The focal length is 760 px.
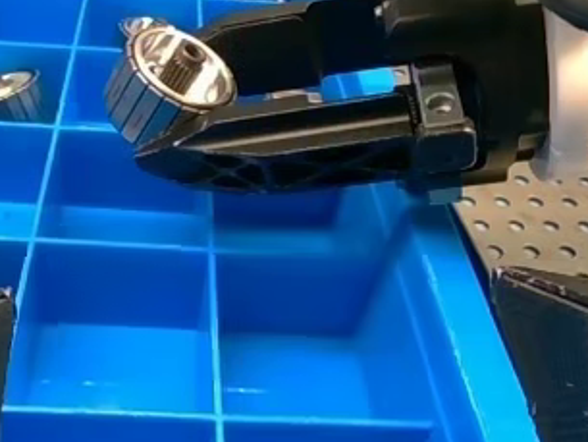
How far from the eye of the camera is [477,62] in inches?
7.45

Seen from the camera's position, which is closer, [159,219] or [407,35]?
[407,35]

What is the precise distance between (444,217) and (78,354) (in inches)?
4.41

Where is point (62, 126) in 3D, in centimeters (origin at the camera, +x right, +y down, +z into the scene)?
(-7.7, -3.1, 24.6)

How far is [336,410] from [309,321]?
0.028 meters

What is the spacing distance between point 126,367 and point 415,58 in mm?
117

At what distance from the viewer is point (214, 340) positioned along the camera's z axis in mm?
197

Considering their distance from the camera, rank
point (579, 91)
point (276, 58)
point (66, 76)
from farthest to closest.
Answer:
point (66, 76)
point (276, 58)
point (579, 91)

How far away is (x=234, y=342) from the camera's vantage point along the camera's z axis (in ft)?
0.773

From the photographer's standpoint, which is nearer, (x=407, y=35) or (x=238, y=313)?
(x=407, y=35)

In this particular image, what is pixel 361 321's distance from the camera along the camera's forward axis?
9.43 inches

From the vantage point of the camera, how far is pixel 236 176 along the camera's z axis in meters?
0.204

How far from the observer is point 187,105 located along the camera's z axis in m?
0.199

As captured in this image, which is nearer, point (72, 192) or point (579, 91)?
point (579, 91)

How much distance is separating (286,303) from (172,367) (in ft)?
0.127

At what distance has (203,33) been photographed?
8.97 inches

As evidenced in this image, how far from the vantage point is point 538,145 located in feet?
0.669

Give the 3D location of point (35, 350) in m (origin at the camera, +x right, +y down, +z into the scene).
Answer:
(-0.075, 0.038, 0.216)

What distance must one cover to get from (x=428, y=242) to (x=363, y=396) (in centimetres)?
5.3

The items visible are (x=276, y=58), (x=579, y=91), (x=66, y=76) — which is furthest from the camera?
(x=66, y=76)

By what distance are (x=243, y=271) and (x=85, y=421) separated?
0.221 ft

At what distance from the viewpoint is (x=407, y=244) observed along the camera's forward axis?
0.213 meters

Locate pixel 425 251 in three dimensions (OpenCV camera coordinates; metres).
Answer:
(0.034, 0.008, 0.206)
